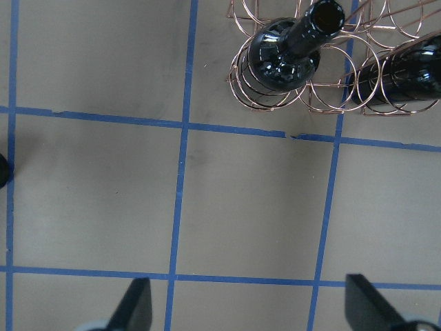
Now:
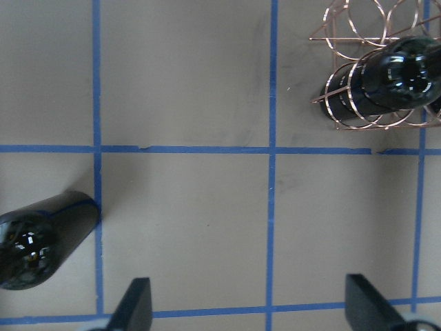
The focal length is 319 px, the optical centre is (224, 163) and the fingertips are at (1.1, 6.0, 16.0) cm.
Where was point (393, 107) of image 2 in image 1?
[275, 89]
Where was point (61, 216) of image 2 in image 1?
out of view
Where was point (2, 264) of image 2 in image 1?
out of view
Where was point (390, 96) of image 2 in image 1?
[266, 78]
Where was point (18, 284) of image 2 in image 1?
out of view
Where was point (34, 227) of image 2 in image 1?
out of view
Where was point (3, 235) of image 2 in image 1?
out of view
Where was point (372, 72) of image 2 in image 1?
[250, 52]
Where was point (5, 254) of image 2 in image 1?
out of view
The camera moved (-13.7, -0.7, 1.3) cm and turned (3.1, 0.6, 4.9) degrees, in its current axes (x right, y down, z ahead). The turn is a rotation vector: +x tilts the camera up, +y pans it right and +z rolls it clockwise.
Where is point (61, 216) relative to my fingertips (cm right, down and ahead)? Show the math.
Same point in image 1: out of view, so can't triangulate
Depth by eye: about 32.5 cm
Right of the camera = (x - centre x) * depth / focal length = (61 - 224) * 32.5 / 319 = -16.6 cm
Down from the camera = (y - centre y) * depth / focal length = (216 - 163) * 32.5 / 319 = 5.4 cm
Offset = (right, down, depth) - fingertips = (-16.6, 5.4, 32.5) - (1.1, 6.0, 16.0) = (-17.7, -0.6, 16.5) cm
Between the fingers? no
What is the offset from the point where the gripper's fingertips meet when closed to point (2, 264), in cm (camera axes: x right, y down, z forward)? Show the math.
Same point in image 1: out of view, so can't triangulate
Depth by eye: about 24.8 cm
Right of the camera = (x - centre x) * depth / focal length = (2 - 224) * 24.8 / 319 = -17.3 cm
Down from the camera = (y - centre y) * depth / focal length = (264 - 163) * 24.8 / 319 = 7.9 cm
Offset = (right, down, depth) - fingertips = (-17.3, 7.9, 24.8) - (1.1, 6.0, 16.0) = (-18.4, 1.9, 8.8) cm
Between the fingers? no
